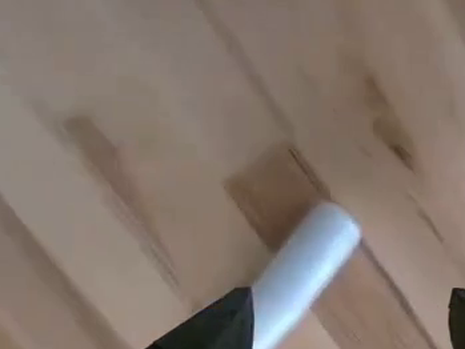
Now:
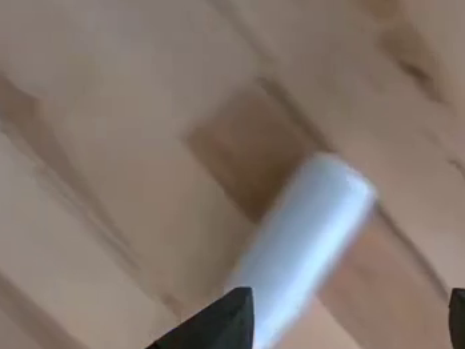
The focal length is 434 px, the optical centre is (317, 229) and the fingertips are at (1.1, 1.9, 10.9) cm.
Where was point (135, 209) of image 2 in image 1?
[181, 235]
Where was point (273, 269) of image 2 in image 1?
[281, 286]
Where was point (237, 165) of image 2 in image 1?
[262, 208]
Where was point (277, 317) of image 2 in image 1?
[281, 324]
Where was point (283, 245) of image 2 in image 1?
[293, 268]
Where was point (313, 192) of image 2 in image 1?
[317, 230]
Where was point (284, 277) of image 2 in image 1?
[289, 292]
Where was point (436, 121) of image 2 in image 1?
[409, 184]
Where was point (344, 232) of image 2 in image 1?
[338, 261]
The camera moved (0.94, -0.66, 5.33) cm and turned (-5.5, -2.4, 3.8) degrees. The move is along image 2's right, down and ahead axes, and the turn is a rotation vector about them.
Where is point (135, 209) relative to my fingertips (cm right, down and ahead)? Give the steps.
Same point in image 1: (181, 235)
Lens distortion: small
Without the rotation = (181, 235) rotated by (5.5, 2.4, -3.8) degrees = (200, 202)
Parallax in x = 200 - 135 = 65 px
Pixels from centre = 200 - 317 = -117 px
Depth = (focal length × move right - pixels from centre × move ahead) / parallax = (434 × 0.94 - (-117) × 5.33) / 65 = (407.96 - (-623.61)) / 65 = 1031.57 / 65 = 15.9 cm
Right of the camera = (x - centre x) × depth / focal length = (135 - 317) × 15.9 / 434 = -6.7 cm
Down from the camera = (y - centre y) × depth / focal length = (209 - 229) × 15.9 / 434 = -0.7 cm
Offset = (right, down, depth) - fingertips = (-6.7, -0.7, 15.9) - (1.1, 1.9, 10.9) = (-7.8, -2.6, 5.0) cm
Would the fingertips close on that exact spot? no
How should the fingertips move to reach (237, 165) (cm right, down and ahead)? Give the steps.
Same point in image 1: (262, 208)
Lens distortion: small
Without the rotation = (262, 208) rotated by (5.5, 2.4, -3.8) degrees = (277, 169)
Parallax in x = 277 - 237 = 40 px
Pixels from centre = 277 - 317 = -40 px
Depth = (focal length × move right - pixels from centre × move ahead) / parallax = (434 × 0.94 - (-40) × 5.33) / 40 = (407.96 - (-213.2)) / 40 = 621.16 / 40 = 15.5 cm
Right of the camera = (x - centre x) × depth / focal length = (237 - 317) × 15.5 / 434 = -2.9 cm
Down from the camera = (y - centre y) × depth / focal length = (165 - 229) × 15.5 / 434 = -2.3 cm
Offset = (right, down, depth) - fingertips = (-2.9, -2.3, 15.5) - (1.1, 1.9, 10.9) = (-4.0, -4.2, 4.6) cm
Would the fingertips close on that exact spot? no
